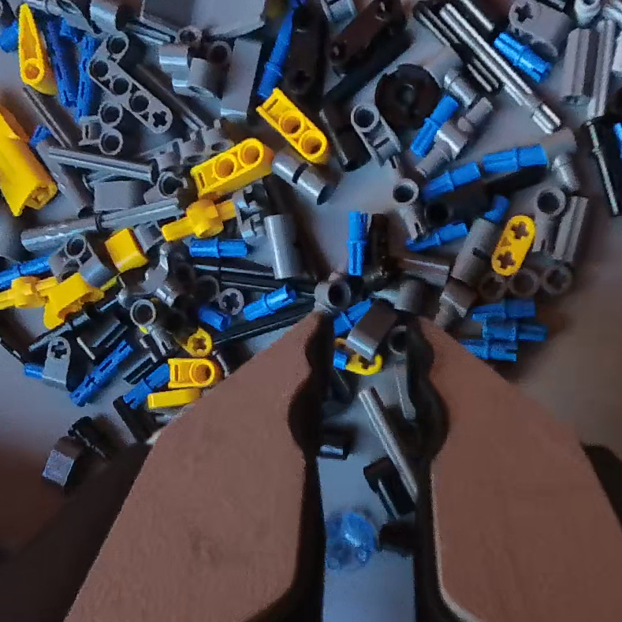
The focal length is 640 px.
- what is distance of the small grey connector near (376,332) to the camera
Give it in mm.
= 161
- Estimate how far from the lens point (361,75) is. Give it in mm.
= 175
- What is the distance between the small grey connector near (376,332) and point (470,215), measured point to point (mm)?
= 38
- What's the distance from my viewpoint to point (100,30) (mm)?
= 198
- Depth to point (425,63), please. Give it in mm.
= 169
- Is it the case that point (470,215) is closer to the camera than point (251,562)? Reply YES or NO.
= NO.
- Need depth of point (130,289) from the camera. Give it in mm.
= 176
